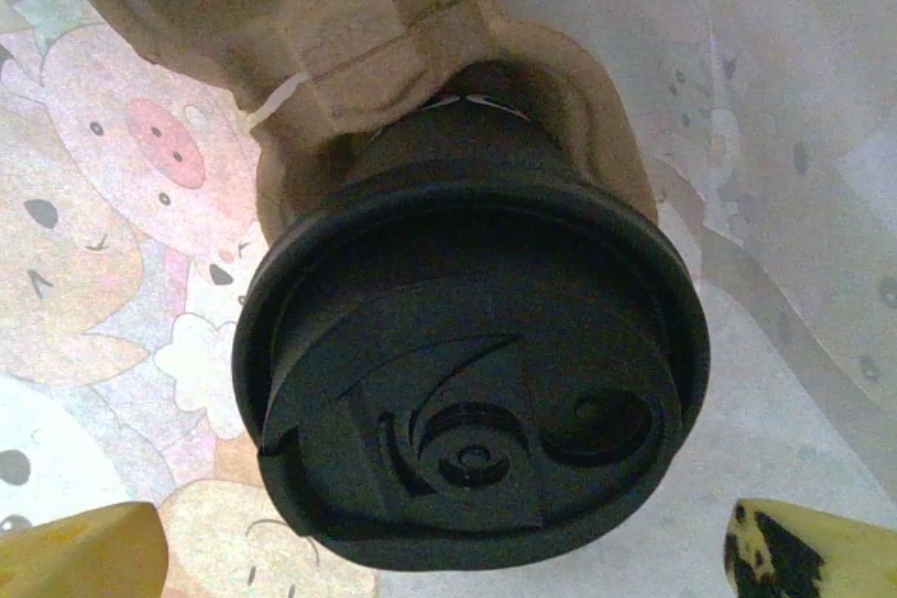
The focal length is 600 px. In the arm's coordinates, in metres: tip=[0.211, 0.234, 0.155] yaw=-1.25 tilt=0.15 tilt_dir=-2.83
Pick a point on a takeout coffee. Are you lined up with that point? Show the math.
Takeout coffee: at (472, 381)
Going straight down, the gripper lands at: (443, 485)
Error right in the image ≈ 0.004 m
Error up in the image ≈ 0.022 m
Image right, in the arm's axes = (cos(yaw), sin(yaw)) = (cos(-1.25), sin(-1.25)) = (0.315, -0.949)
Image up, in the arm's axes = (-sin(yaw), cos(yaw)) = (0.949, 0.315)
Move = error right × image right + error up × image up = 0.004 × (0.315, -0.949) + 0.022 × (0.949, 0.315) = (0.022, 0.003) m
Target = tip + move = (0.211, 0.234) + (0.022, 0.003) = (0.233, 0.237) m
Length of the move = √(0.022² + 0.003²) = 0.022 m
Lined up (within 0.02 m)? 0.022 ≥ 0.02, so no
